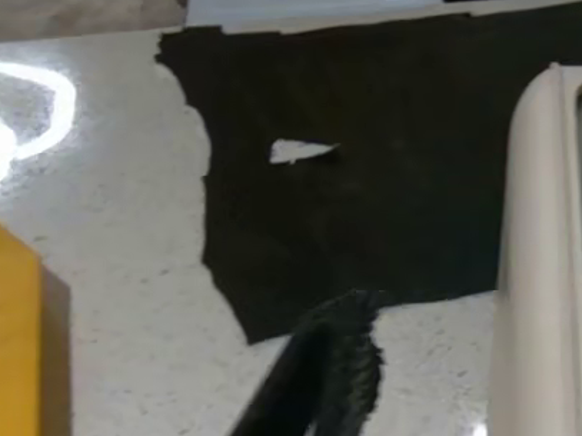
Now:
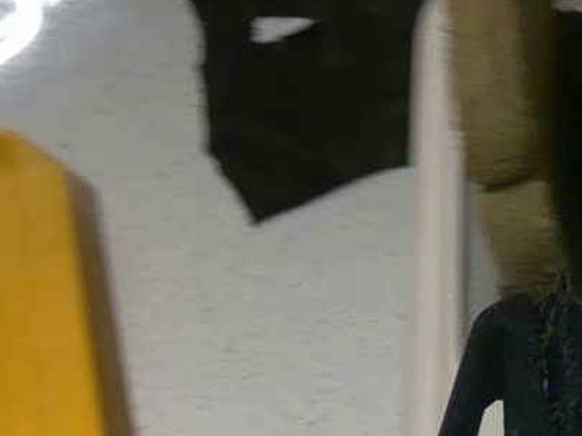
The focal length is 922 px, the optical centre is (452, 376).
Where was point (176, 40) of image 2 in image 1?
[183, 151]
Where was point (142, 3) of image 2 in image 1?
[150, 116]
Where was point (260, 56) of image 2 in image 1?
[273, 177]
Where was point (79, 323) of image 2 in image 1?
[28, 425]
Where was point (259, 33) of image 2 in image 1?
[275, 154]
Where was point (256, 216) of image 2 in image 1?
[251, 335]
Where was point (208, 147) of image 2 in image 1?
[203, 258]
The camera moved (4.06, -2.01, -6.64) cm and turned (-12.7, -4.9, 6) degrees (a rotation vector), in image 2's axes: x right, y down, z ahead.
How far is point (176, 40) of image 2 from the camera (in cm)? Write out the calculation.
Match in image 1: (183, 151)
Lens distortion: small
Without the rotation = (183, 151) rotated by (12.7, 4.9, -6) degrees = (215, -45)
Shift in y = -45 − 40 = -85 px
Pixels from centre = -45 − 376 = -421 px
Depth = (focal length × move down − pixels from centre × move ahead) ÷ shift = (922 × (-2.01) − (-421) × (-6.64)) ÷ (-85) = (-1853.22 − 2795.44) ÷ (-85) = -4648.66 ÷ (-85) = 54.7 cm
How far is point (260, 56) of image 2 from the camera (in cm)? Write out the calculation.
Match in image 1: (273, 177)
Lens distortion: small
Without the rotation = (273, 177) rotated by (12.7, 4.9, -6) degrees = (312, -29)
Shift in y = -29 − 56 = -85 px
Pixels from centre = -29 − 376 = -405 px
Depth = (focal length × move down − pixels from centre × move ahead) ÷ shift = (922 × (-2.01) − (-405) × (-6.64)) ÷ (-85) = (-1853.22 − 2689.2) ÷ (-85) = -4542.42 ÷ (-85) = 53.4 cm
